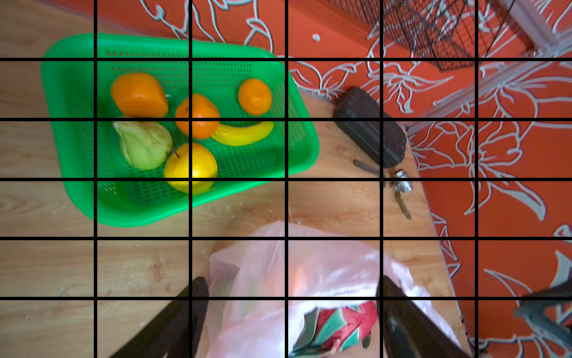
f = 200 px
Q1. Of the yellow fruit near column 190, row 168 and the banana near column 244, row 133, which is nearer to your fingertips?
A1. yellow fruit

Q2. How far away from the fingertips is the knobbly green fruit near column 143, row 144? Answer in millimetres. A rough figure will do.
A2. 309

